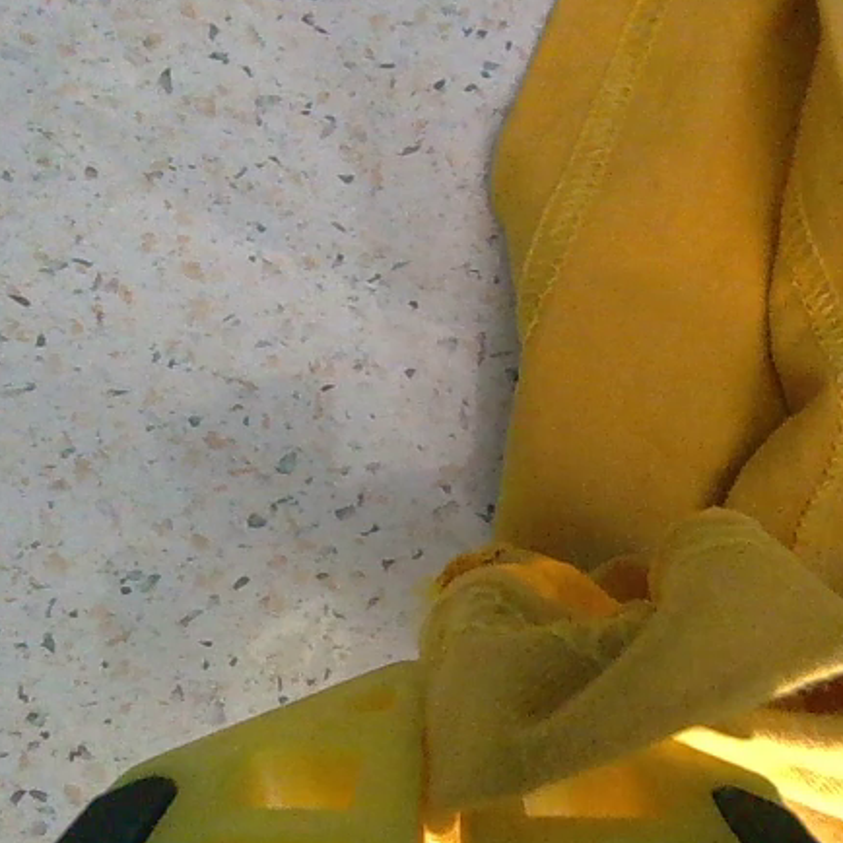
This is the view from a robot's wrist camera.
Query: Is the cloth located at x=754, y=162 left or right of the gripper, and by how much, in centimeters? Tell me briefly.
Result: Close to 6.3 centimeters right.
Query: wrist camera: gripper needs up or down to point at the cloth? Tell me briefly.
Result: Up, as the camera sees it.
